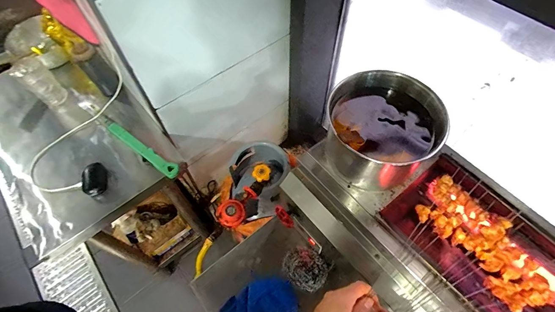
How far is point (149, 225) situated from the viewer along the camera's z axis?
3.743 feet

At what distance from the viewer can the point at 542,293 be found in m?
0.455

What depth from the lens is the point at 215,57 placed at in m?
0.815

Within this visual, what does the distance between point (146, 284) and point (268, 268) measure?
2.973 feet

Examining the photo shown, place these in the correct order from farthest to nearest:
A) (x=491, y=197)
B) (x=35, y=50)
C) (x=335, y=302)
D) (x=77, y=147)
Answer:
(x=35, y=50) → (x=77, y=147) → (x=491, y=197) → (x=335, y=302)

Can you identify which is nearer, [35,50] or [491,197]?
[491,197]

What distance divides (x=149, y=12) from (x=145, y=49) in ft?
0.265

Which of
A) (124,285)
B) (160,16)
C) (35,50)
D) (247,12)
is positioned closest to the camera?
(160,16)

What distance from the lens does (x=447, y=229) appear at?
0.503 meters

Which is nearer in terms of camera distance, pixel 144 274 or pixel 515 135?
pixel 515 135

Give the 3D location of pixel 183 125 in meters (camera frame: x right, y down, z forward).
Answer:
(-0.286, -0.092, 0.920)

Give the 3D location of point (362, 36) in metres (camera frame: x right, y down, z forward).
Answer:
(0.285, -0.403, 1.016)

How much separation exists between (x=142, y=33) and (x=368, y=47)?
2.467 feet

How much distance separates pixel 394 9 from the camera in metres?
0.950

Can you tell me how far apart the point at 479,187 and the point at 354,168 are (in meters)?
0.221

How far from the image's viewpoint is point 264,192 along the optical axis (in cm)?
88.8

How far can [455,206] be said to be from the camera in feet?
1.715

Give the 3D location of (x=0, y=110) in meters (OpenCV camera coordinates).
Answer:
(-0.924, -0.150, 1.008)

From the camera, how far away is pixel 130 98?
87.6cm

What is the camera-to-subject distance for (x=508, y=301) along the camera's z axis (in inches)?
17.80

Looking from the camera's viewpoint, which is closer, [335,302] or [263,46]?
[335,302]

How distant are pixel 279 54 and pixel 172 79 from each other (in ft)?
1.207

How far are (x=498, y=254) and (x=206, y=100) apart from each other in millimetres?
781
